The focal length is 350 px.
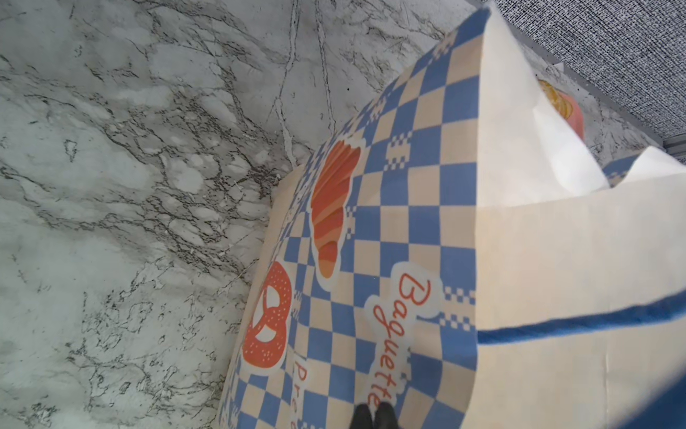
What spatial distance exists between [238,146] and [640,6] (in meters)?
0.551

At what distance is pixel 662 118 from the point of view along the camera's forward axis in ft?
2.092

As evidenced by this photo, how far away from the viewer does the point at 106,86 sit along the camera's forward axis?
11.62 inches

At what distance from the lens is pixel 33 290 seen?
26.6 cm

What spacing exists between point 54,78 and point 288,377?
279 millimetres

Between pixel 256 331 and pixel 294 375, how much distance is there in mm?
63

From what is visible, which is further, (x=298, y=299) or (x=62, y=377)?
(x=62, y=377)

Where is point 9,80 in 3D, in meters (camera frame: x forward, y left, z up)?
(0.272, 0.239, 0.090)

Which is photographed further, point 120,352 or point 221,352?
point 221,352

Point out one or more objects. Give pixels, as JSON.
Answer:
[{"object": "blue cord", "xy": [613, 322]}]

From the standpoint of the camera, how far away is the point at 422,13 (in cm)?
43.9

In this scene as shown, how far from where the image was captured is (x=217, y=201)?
0.321m

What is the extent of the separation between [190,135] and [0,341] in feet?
0.621

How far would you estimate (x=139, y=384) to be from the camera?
0.937ft

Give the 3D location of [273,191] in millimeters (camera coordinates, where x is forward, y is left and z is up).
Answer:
(342, 65, 20)

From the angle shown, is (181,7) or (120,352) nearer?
(120,352)

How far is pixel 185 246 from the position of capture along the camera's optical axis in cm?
30.7

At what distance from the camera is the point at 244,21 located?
1.133 feet
